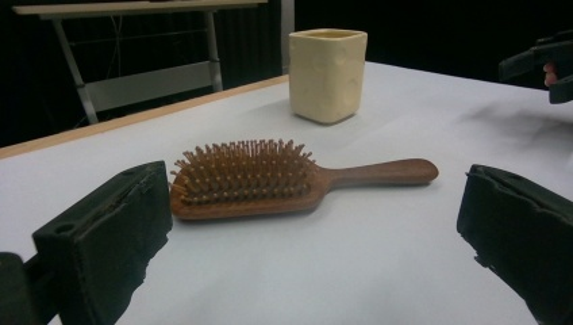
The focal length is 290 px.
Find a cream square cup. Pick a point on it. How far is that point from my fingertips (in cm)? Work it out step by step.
Where the fingertips would meet: at (311, 182), depth ≈ 11.4 cm
Cream square cup: at (327, 50), depth ≈ 34.3 cm
Ahead = object depth - fingertip depth = 34.3 - 11.4 = 22.9 cm
Right of the fingertips ≈ 3.9 cm
Down from the fingertips ≈ -13.9 cm
Distance = sqrt(ahead^2 + right^2 + down^2) = sqrt(22.9^2 + 3.9^2 + (-13.9)^2) = 27.1 cm
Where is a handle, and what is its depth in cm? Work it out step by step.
Position in the image: (411, 172)
Opposite edges: (327, 174), (437, 170)
Apparent size = sqrt((437 - 327)^2 + (174 - 170)^2) = 110 px
Real size ≈ 10.1 cm
Distance from the camera = focal length * real size / apparent size = 290 * 10.1 / 110 = 26.6 cm
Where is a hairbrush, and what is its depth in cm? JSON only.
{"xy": [249, 178], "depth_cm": 22.9}
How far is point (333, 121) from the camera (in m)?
0.391
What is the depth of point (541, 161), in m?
0.309
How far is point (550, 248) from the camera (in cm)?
6.3
